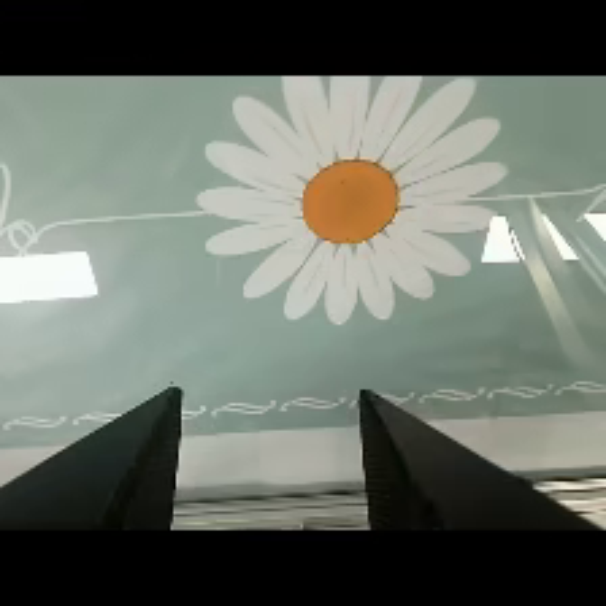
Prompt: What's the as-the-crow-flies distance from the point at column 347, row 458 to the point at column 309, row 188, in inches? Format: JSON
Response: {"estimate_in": 6.6}

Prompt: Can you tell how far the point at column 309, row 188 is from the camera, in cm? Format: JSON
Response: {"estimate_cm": 25.3}

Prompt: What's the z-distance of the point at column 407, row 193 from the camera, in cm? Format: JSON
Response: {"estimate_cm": 25.6}

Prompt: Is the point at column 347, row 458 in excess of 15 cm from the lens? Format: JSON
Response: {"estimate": true}

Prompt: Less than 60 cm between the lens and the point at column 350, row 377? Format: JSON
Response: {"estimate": true}

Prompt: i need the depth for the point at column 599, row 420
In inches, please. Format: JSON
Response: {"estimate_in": 13.6}

